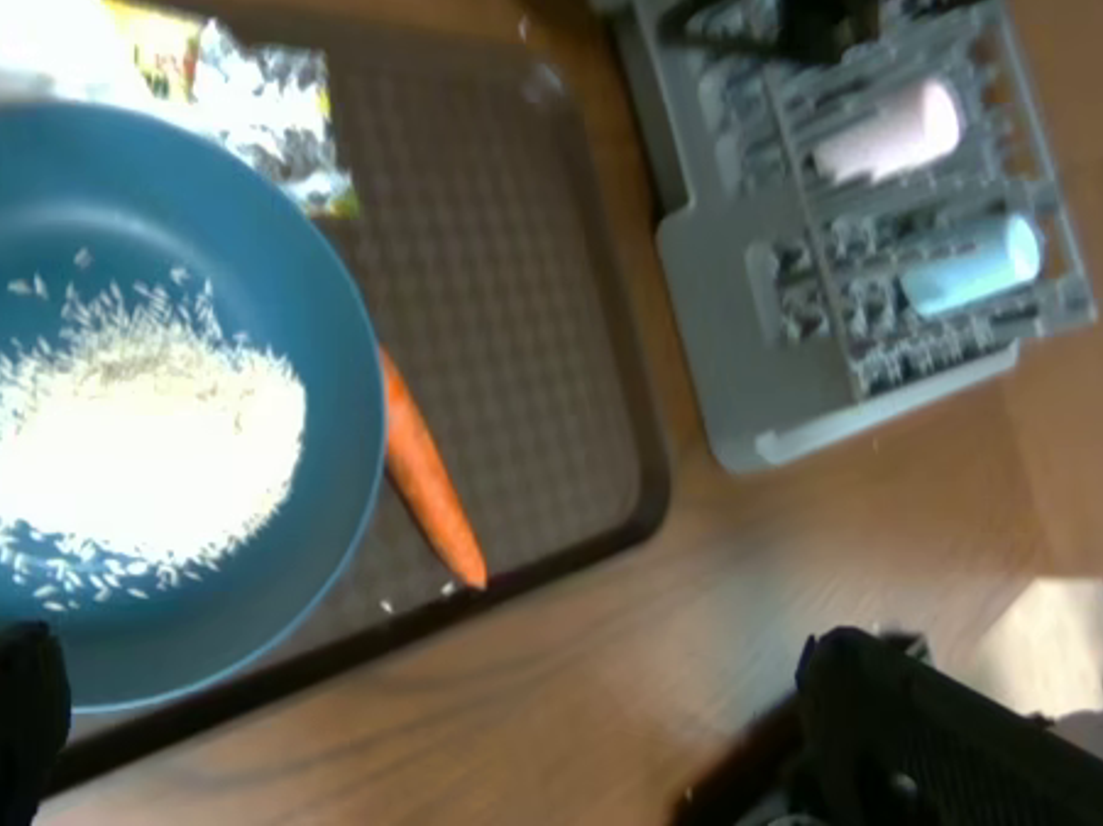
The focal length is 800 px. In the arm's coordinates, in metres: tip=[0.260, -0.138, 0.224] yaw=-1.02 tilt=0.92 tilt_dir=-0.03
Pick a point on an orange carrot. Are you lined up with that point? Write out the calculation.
Orange carrot: at (419, 472)
Going straight down, the gripper lands at: (45, 623)
Error right in the image ≈ 0.143 m
Error up in the image ≈ 0.066 m
Image right, in the arm's axes = (cos(yaw), sin(yaw)) = (cos(-1.02), sin(-1.02)) = (0.523, -0.852)
Image up, in the arm's axes = (-sin(yaw), cos(yaw)) = (0.852, 0.523)
Move = error right × image right + error up × image up = 0.143 × (0.523, -0.852) + 0.066 × (0.852, 0.523) = (0.131, -0.087) m
Target = tip + move = (0.260, -0.138) + (0.131, -0.087) = (0.391, -0.225) m
Distance to move = √(0.131² + (-0.087)²) = 0.157 m
Lined up (within 0.02 m)? 0.157 ≥ 0.02, so no
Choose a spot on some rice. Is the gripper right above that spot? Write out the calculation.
Rice: at (89, 458)
Going straight down, the gripper lands at: (45, 623)
Error right in the image ≈ 0.008 m
Error up in the image ≈ 0.059 m
Image right, in the arm's axes = (cos(yaw), sin(yaw)) = (cos(-1.02), sin(-1.02)) = (0.523, -0.852)
Image up, in the arm's axes = (-sin(yaw), cos(yaw)) = (0.852, 0.523)
Move = error right × image right + error up × image up = 0.008 × (0.523, -0.852) + 0.059 × (0.852, 0.523) = (0.054, 0.024) m
Target = tip + move = (0.260, -0.138) + (0.054, 0.024) = (0.314, -0.114) m
Distance to move = √(0.054² + 0.024²) = 0.059 m
Lined up (within 0.02 m)? 0.059 ≥ 0.02, so no
